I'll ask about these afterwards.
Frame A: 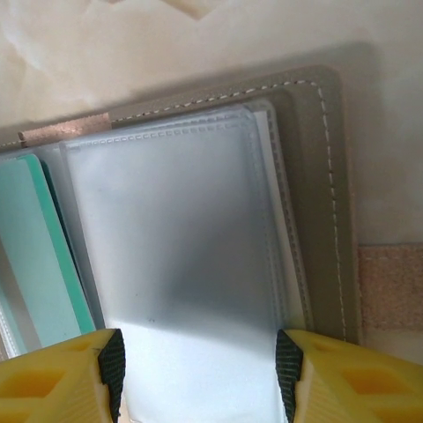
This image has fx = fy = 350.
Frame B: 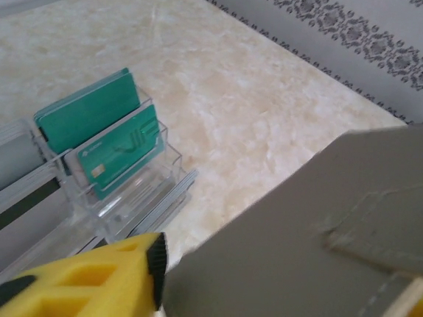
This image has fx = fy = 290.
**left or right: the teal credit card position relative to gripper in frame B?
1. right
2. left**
2

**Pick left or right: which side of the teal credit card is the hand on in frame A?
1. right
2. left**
1

